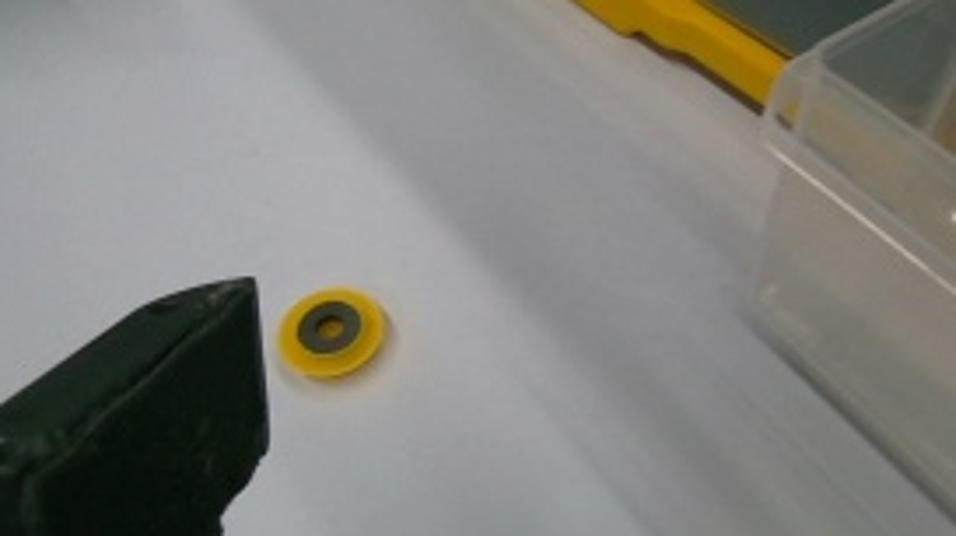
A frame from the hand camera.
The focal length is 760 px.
Width-wise, the small yellow washer comes in at 29 mm.
